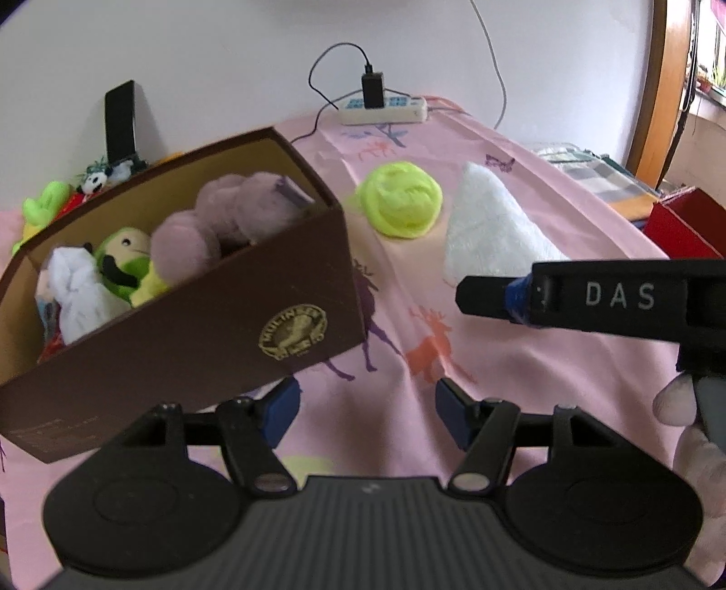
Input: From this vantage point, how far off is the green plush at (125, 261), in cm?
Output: I'd estimate 21.9 centimetres.
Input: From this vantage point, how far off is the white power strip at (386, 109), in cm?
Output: I'd estimate 53.4 centimetres.
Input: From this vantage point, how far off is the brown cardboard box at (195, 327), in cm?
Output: I'd estimate 14.8 centimetres.
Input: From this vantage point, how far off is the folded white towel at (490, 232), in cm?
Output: I'd estimate 23.6 centimetres.
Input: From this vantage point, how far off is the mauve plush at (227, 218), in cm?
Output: I'd estimate 17.3 centimetres.
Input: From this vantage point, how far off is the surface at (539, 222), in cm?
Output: I'd estimate 32.1 centimetres.
